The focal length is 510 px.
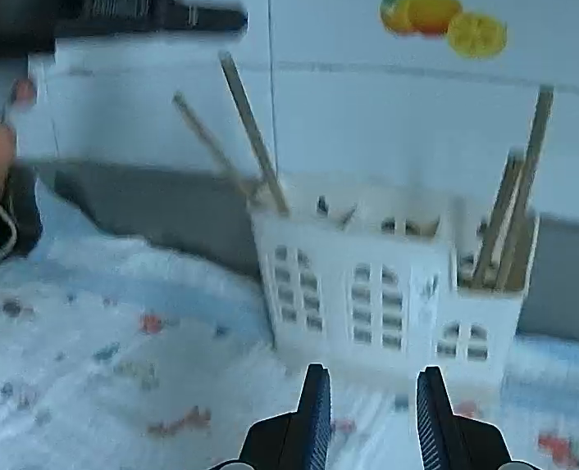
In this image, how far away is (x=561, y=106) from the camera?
33.3cm

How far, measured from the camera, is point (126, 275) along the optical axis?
54.0 cm

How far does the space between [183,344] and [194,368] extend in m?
0.037

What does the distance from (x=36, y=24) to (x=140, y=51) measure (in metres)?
0.360

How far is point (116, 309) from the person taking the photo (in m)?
0.504

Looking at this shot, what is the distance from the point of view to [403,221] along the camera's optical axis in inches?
14.41

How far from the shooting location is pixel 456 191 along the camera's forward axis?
403 millimetres

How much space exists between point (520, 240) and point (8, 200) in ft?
2.283

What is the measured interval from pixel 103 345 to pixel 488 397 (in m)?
0.343

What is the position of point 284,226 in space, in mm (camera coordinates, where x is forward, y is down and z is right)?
(339, -6, -4)

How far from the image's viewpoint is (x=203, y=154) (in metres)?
0.505

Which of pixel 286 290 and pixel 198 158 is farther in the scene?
pixel 198 158

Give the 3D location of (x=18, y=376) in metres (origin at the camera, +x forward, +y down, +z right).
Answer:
(0.415, 0.127, -0.260)

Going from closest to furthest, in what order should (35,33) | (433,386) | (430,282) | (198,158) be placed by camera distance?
(433,386)
(35,33)
(430,282)
(198,158)

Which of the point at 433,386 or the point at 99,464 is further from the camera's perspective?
the point at 99,464

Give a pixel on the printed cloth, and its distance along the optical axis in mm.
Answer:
(42,419), 367 mm

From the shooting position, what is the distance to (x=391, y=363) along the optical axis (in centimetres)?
35.8

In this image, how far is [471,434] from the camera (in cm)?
9.2
